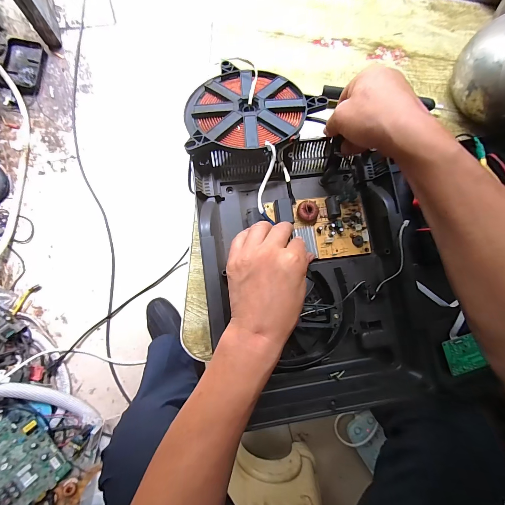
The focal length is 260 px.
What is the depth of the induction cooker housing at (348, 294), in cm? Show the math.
Edges: (292, 143), (342, 412)
Physical size ~ 37.3 cm
Size in pixels = sqrt((342 - 292)**2 + (412 - 143)**2) = 274 px
Depth = focal length * physical size / size in pixels = 260 * 37.3 / 274 = 35.4 cm
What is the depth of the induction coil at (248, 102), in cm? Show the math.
Edges: (184, 111), (329, 101)
Physical size ~ 20.3 cm
Size in pixels = sqrt((329 - 184)**2 + (111 - 101)**2) = 145 px
Depth = focal length * physical size / size in pixels = 260 * 20.3 / 145 = 36.4 cm
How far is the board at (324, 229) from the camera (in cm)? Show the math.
Edges: (267, 214), (362, 205)
Physical size ~ 13.6 cm
Size in pixels = sqrt((362 - 267)**2 + (214 - 205)**2) = 95 px
Depth = focal length * physical size / size in pixels = 260 * 13.6 / 95 = 37.2 cm
